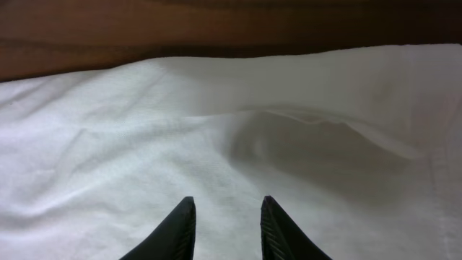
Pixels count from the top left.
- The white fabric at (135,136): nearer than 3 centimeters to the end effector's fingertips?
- nope
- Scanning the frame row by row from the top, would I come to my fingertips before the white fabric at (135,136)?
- nope
